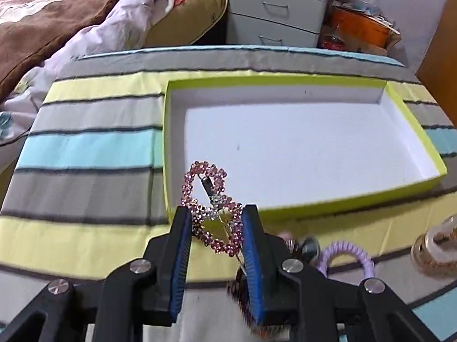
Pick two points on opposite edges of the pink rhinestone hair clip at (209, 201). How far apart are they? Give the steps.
True span ≈ 5.1 cm
Edge pixels: (194, 161), (231, 256)
Span in the image = √((231 − 194)² + (256 − 161)²) = 102 px
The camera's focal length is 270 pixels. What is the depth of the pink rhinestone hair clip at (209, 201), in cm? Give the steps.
Distance from the camera = focal length × true span / span in the image = 270 × 5.1 / 102 = 13.5 cm
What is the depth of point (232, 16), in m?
1.035
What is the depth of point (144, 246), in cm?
19.2
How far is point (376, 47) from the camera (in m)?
1.046
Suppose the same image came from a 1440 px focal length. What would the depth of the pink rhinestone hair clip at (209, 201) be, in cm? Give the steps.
Distance from the camera = focal length × true span / span in the image = 1440 × 5.1 / 102 = 72.0 cm
